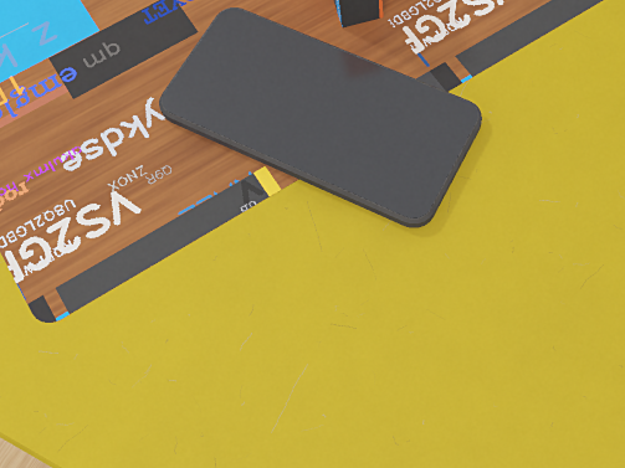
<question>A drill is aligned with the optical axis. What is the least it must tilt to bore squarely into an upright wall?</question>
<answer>66°</answer>
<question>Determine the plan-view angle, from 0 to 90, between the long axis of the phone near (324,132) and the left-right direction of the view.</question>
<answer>29°</answer>
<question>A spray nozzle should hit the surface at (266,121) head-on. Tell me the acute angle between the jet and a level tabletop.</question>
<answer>90°</answer>
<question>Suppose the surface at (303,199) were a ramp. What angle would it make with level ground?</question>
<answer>0°</answer>
